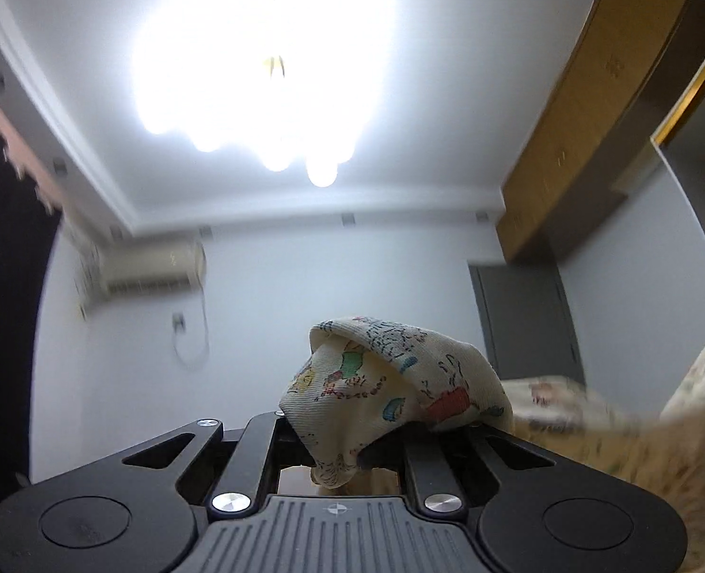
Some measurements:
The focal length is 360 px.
Prompt: Can you tell how far the spot at 459,233 is from the camera? Reply in plain English.
Response: That's 8.5 ft.

Prompt: How far off is the spot at 165,259 from whoever took this picture? Reply in plain English.
Response: Somewhere near 7.7 ft.

Prompt: So how far away from us is the spot at 221,279 in this picture? Reply in plain English.
Response: That's 7.8 ft.

